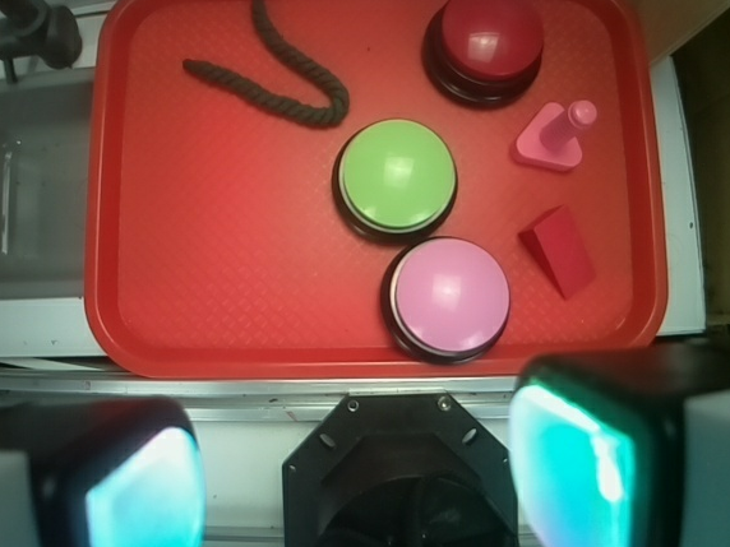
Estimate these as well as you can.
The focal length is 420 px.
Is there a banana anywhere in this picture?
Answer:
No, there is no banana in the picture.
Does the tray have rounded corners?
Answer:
Yes, the tray's corners are rounded.
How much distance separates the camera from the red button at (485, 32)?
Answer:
That's 279 mm.
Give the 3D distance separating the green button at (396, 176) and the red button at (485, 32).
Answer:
120 mm
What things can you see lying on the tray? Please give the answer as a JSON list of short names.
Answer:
["dark rope", "red button", "green button", "pink button", "pink triangular piece with a peg", "red wedge-shaped block"]
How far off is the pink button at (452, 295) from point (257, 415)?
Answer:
Roughly 157 mm.
